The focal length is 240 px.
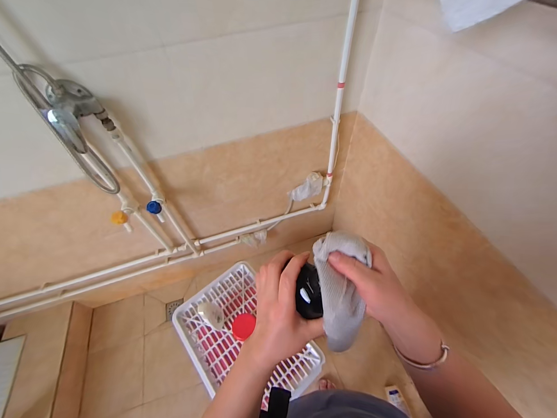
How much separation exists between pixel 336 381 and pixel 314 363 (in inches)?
20.60

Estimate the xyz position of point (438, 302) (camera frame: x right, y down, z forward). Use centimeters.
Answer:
(52.8, 31.0, 78.5)

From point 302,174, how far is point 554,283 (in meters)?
0.83

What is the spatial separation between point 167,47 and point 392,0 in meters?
0.62

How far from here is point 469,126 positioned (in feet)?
1.76

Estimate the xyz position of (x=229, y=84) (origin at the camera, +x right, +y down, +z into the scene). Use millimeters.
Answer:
(-142, -360, 689)

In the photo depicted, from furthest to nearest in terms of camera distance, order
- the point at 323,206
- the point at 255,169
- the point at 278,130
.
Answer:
the point at 323,206, the point at 255,169, the point at 278,130

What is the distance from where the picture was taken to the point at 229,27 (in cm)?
61.1

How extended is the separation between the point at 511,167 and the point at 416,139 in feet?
0.84

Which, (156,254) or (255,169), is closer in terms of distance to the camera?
(255,169)

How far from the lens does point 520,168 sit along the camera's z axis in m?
0.45

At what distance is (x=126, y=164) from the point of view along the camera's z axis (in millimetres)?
781

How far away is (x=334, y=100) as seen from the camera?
828 millimetres

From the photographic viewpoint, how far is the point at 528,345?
54.2cm

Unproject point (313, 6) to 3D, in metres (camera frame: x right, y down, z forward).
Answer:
(0.093, -0.542, 0.636)

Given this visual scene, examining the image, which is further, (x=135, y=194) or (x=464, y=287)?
(x=135, y=194)

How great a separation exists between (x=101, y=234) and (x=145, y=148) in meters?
0.50

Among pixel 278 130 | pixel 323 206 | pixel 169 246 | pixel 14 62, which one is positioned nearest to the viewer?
pixel 14 62

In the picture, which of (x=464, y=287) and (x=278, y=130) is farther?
(x=278, y=130)

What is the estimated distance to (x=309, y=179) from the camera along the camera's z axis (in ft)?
3.57

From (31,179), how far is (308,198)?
4.801 feet

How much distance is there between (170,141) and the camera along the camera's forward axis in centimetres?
76.9

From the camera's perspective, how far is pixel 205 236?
120.5 cm
